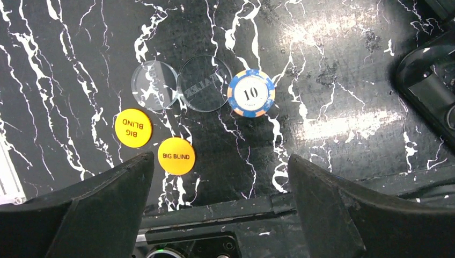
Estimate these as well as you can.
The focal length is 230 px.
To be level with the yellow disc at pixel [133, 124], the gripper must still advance 107 millimetres.
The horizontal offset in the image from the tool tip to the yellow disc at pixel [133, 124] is 109 millimetres left.
